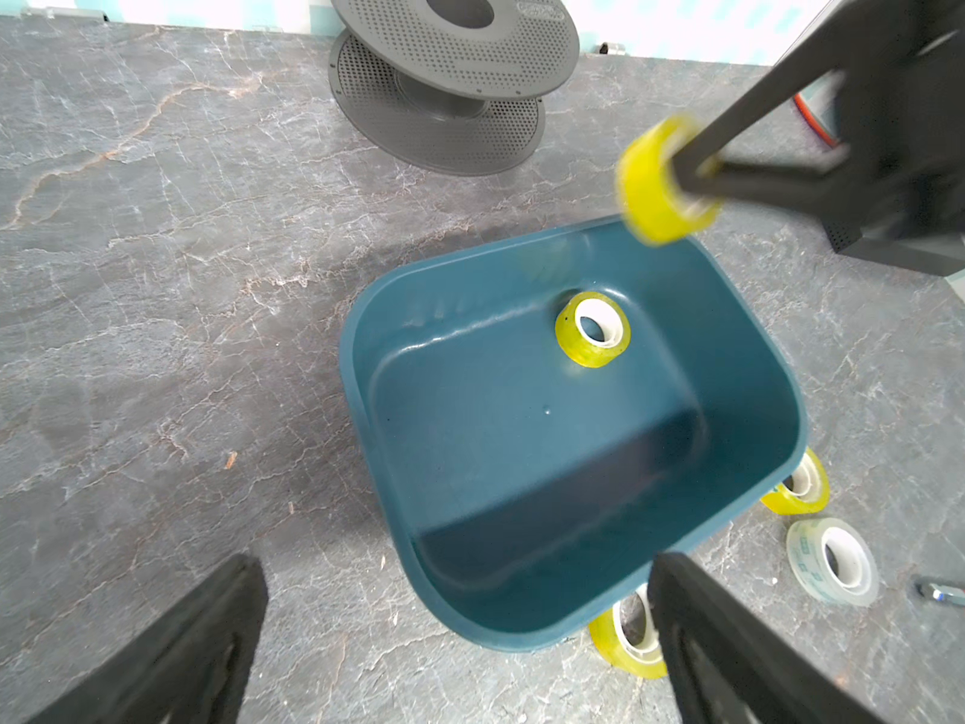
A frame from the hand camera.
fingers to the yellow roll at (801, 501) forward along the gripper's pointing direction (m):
0.13
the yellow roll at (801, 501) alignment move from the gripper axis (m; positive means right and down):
+0.23, +0.11
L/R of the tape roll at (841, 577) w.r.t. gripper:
right
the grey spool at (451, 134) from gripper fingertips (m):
0.33
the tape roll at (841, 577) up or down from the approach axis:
down
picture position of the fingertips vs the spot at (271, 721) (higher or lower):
higher
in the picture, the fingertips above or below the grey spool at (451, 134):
below
